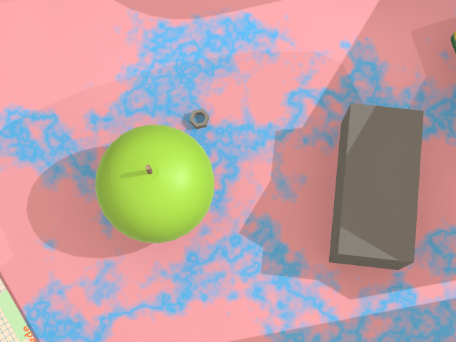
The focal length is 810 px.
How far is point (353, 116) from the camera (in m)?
0.416
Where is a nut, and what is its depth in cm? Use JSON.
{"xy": [197, 113], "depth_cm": 45.3}
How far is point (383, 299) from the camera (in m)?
0.433
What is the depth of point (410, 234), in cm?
40.3
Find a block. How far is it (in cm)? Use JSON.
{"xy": [377, 187], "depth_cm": 40.8}
